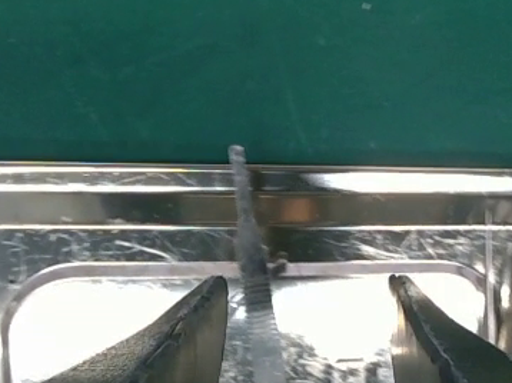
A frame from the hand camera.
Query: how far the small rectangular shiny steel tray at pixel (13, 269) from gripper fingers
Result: 0.103 meters
